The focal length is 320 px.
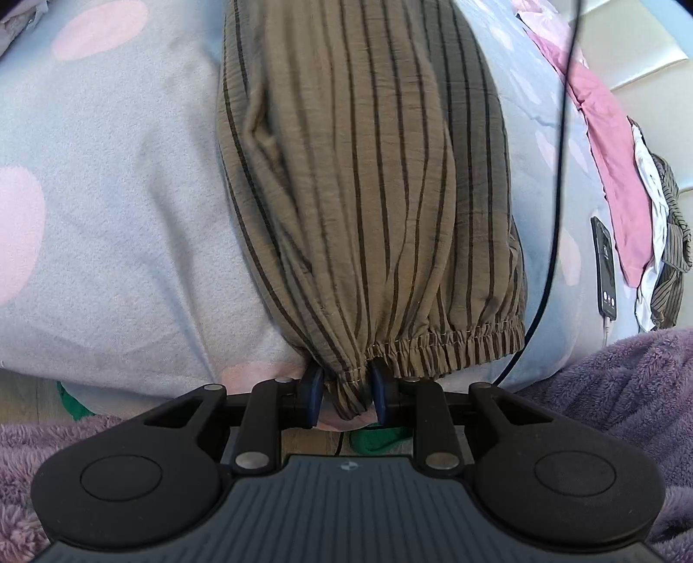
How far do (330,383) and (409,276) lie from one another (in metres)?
0.062

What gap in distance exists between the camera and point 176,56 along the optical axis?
0.454ft

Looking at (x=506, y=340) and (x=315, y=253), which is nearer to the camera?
(x=315, y=253)

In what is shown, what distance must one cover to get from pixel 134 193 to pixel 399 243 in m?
0.130

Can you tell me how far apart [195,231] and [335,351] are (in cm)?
8.4

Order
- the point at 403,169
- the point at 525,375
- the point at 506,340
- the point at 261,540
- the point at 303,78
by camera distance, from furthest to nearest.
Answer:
1. the point at 525,375
2. the point at 506,340
3. the point at 403,169
4. the point at 303,78
5. the point at 261,540

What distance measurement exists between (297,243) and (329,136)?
5.1cm

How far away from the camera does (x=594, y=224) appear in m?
0.397

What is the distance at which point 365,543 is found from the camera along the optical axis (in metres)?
0.040

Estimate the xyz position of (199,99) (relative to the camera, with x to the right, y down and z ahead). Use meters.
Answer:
(-0.083, -0.105, 0.144)

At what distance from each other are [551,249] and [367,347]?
0.268 m

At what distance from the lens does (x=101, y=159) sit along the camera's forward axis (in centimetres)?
11.5

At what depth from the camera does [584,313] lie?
1.083 ft

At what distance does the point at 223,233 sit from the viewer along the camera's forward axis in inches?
5.66

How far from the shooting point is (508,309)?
175 mm

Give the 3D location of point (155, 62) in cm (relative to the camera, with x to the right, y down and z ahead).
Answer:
(-11.6, -13.5, 13.2)

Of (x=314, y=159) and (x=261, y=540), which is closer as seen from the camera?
(x=261, y=540)

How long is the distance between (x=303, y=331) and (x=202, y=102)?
136 mm

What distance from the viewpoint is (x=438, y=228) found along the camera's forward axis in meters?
0.156

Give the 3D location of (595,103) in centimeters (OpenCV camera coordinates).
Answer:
(64.9, -49.2, 56.4)

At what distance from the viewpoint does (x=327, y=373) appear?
14.0 cm

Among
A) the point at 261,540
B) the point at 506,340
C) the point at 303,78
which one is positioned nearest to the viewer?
the point at 261,540

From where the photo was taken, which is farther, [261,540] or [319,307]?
[319,307]
